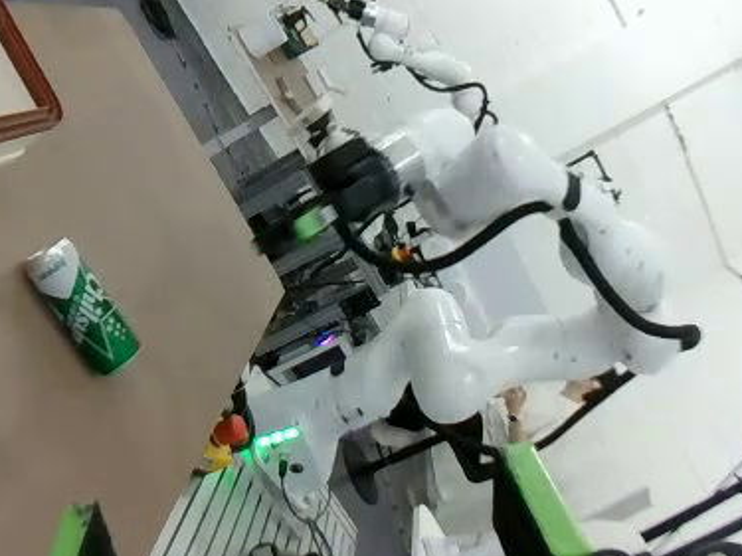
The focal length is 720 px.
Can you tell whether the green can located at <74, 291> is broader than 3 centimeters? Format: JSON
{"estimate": true}
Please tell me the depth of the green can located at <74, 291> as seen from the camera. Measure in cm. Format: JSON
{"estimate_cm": 65.2}
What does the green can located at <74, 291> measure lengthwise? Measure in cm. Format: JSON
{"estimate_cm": 13.5}
